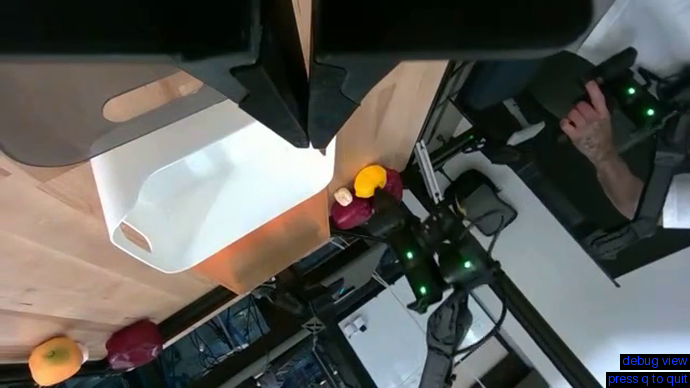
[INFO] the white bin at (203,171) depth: 39 cm
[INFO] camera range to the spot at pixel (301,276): 74 cm
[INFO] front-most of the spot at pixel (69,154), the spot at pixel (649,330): the spot at pixel (69,154)
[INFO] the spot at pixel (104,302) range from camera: 48 cm
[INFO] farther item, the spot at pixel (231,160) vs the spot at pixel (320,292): the spot at pixel (320,292)
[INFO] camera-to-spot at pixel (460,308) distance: 54 cm
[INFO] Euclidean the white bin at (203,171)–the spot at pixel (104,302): 27 cm
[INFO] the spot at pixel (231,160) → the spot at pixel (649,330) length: 343 cm
